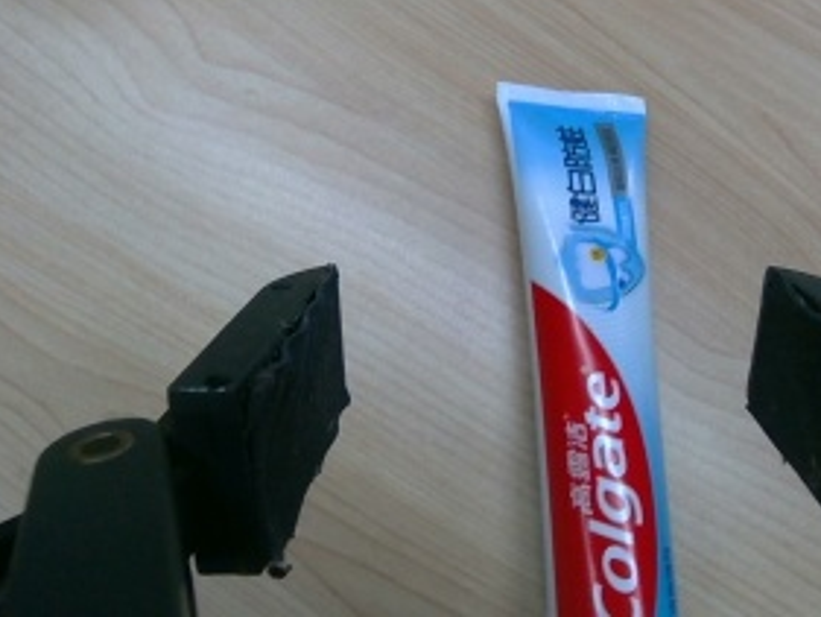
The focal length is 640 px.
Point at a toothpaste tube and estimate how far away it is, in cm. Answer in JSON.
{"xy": [574, 133], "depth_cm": 23.0}
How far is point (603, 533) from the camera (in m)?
0.18
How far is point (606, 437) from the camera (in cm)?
18.5
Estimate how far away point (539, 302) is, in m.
0.20
